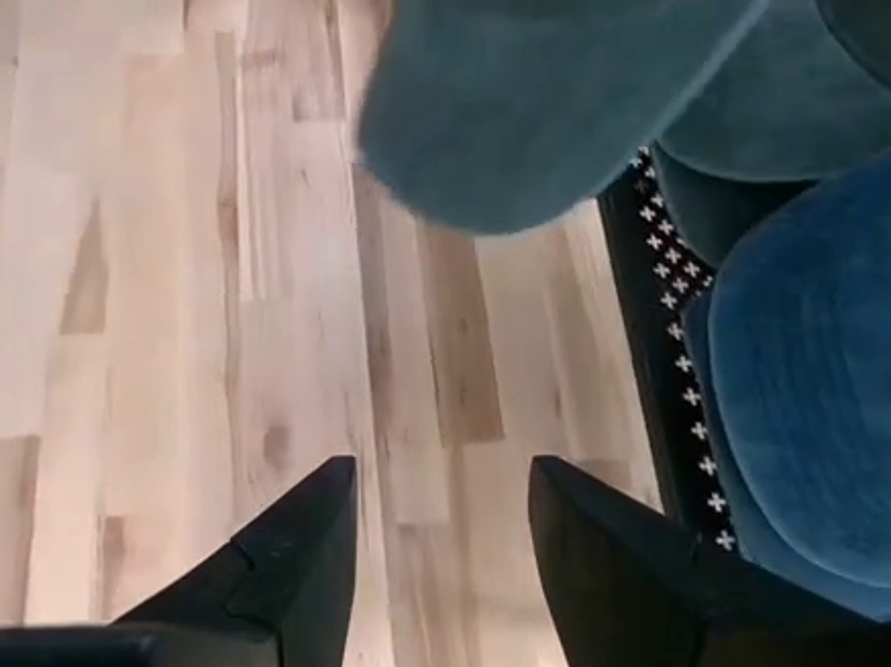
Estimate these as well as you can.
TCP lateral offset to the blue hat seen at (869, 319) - 14.6 cm right
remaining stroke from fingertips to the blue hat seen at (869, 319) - 11.2 cm
